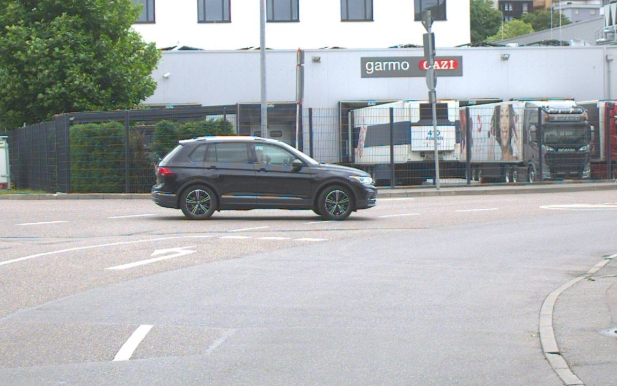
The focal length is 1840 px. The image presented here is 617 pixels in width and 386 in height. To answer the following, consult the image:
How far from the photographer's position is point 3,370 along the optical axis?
12962 mm

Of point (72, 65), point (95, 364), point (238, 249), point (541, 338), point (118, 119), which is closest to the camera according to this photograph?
point (95, 364)

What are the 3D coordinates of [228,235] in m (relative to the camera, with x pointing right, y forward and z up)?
(-1.38, 31.83, -0.73)

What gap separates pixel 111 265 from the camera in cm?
2442

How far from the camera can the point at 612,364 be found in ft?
43.9

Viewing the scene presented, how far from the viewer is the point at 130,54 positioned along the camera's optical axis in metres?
62.0

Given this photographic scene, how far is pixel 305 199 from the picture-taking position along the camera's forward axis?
35998 millimetres

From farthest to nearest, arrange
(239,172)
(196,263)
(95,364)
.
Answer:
(239,172) > (196,263) > (95,364)

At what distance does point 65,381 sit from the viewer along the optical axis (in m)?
12.2

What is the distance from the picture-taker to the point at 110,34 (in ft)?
206

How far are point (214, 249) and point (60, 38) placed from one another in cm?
3507

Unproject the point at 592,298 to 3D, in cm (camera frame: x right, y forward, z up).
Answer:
(301, 1950, -111)

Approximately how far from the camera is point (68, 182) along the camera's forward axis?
5124 centimetres

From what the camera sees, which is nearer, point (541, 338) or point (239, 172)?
point (541, 338)

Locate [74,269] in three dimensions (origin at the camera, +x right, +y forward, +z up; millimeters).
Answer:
(-2983, 23425, -968)

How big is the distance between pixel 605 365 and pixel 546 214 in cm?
2724

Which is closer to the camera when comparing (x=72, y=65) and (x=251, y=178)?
(x=251, y=178)

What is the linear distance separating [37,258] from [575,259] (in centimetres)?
801

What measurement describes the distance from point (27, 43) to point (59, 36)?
3.74 ft

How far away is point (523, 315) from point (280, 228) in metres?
16.9

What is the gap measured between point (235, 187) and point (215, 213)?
646mm

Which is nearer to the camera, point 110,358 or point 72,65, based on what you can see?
point 110,358

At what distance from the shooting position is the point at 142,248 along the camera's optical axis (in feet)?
91.2
